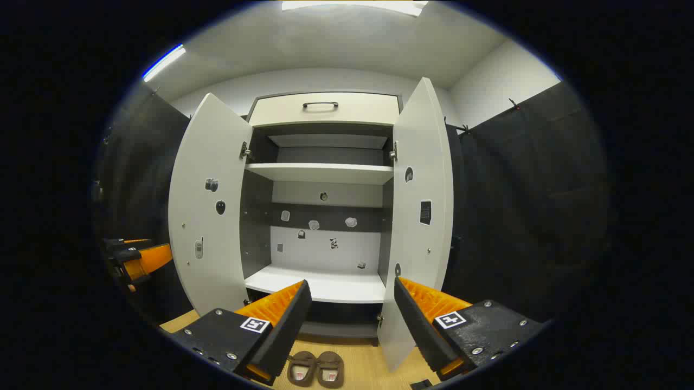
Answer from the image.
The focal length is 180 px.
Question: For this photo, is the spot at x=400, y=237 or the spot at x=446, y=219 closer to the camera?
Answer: the spot at x=446, y=219

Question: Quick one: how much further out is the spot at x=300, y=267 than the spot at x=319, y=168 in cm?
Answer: around 20.4 centimetres

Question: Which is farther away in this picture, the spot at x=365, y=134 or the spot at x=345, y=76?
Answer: the spot at x=345, y=76

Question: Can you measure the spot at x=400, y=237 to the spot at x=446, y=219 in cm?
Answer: around 19.8 centimetres

